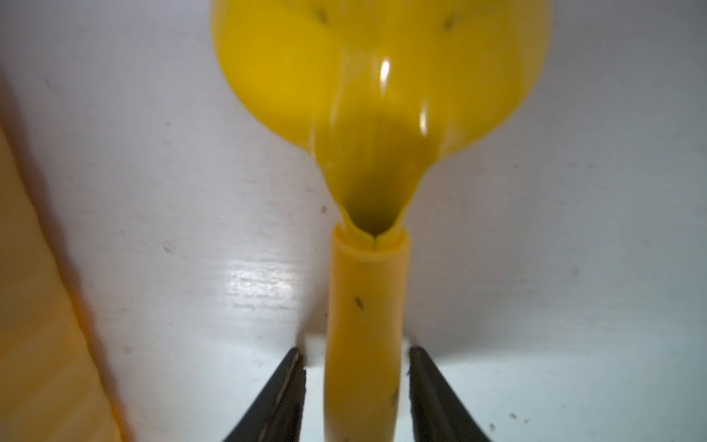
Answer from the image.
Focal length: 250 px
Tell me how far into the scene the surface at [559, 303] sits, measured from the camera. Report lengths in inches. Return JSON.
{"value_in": 3.5}
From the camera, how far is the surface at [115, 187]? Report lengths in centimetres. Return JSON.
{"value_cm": 7.3}
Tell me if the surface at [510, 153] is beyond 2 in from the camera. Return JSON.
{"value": true}
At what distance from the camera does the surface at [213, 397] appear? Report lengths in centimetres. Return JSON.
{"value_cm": 10.5}
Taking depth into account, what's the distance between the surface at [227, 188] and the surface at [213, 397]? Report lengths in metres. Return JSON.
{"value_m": 0.087}
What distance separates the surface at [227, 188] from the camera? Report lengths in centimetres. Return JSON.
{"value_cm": 7.4}
